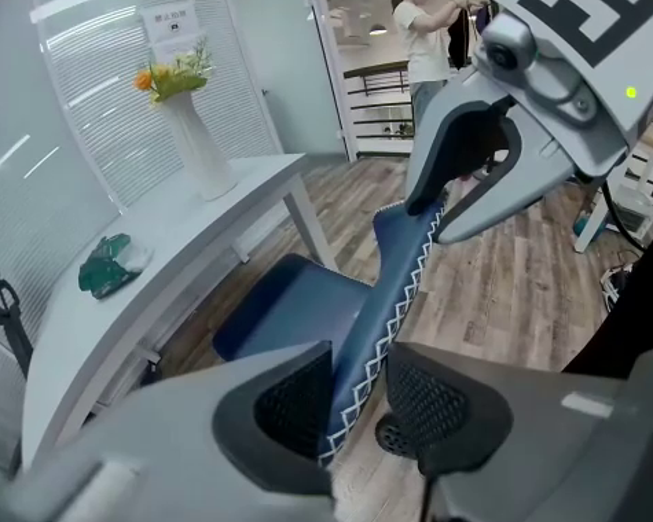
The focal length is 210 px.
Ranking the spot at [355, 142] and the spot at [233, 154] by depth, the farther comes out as the spot at [355, 142].
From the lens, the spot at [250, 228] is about 157 cm away.
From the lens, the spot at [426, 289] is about 95 cm away.
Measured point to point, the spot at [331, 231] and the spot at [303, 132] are 113 cm apart.
